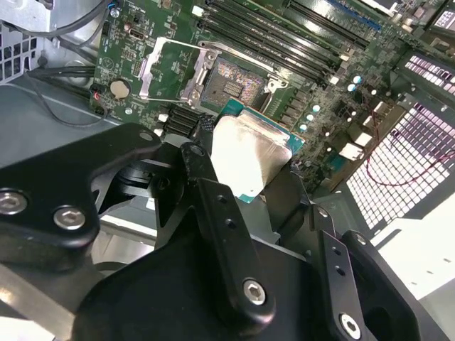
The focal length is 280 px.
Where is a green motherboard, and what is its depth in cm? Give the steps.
Pixel: (310, 63)
Edges: (97, 96), (392, 96)
Size in the image = 392 - 97 = 295 px
Physical size ≈ 32.7 cm
Depth = focal length · physical size / size in the image = 280 · 32.7 / 295 = 31.0 cm
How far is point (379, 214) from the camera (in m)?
0.268
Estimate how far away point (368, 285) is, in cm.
9.9
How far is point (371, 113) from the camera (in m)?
0.303
